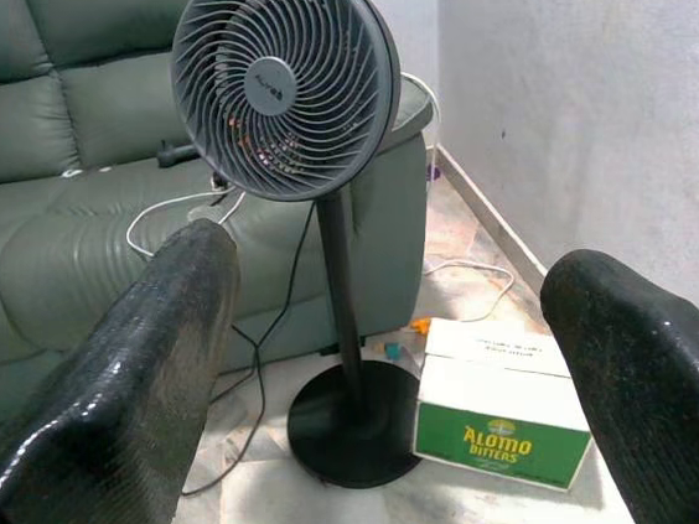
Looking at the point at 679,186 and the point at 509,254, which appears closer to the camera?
the point at 679,186

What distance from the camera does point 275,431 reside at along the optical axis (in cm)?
102.0

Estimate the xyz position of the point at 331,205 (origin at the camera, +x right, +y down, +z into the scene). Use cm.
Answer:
(-2.5, -8.3, 73.5)

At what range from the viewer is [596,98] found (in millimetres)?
880

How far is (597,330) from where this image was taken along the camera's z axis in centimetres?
8.0

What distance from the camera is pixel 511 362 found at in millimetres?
862

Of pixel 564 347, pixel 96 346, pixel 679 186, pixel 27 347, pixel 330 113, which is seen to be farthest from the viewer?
pixel 27 347

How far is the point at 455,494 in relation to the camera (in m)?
0.88

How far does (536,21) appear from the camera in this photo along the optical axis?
102.4 cm

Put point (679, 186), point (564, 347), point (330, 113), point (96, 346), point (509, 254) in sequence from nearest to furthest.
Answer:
1. point (96, 346)
2. point (564, 347)
3. point (330, 113)
4. point (679, 186)
5. point (509, 254)

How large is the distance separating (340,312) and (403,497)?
349 mm

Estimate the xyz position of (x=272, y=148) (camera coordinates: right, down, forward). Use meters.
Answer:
(-0.088, -0.131, 0.579)

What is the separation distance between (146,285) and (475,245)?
4.618 ft

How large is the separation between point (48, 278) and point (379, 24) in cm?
69.3

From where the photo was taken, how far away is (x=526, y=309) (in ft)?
3.94

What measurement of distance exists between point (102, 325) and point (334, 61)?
0.51 metres

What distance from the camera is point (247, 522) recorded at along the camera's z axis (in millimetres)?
884

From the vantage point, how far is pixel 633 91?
78.7cm

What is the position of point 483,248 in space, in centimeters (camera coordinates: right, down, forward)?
(38.1, -3.8, 141.0)

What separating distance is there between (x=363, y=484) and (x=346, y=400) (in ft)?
0.59

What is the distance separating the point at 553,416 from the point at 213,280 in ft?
2.66

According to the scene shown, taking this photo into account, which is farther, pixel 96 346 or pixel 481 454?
pixel 481 454

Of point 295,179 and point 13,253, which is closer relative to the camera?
point 295,179
